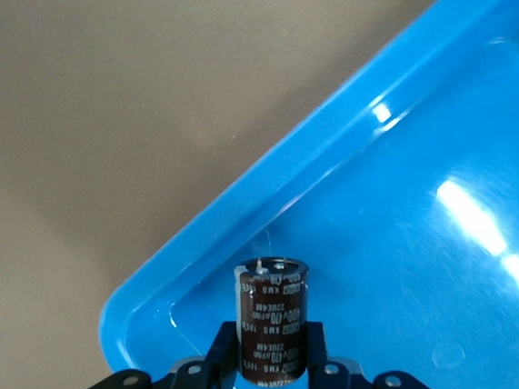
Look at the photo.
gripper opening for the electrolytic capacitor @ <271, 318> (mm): 27
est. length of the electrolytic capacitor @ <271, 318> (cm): 5.1
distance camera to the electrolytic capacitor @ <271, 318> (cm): 13.0
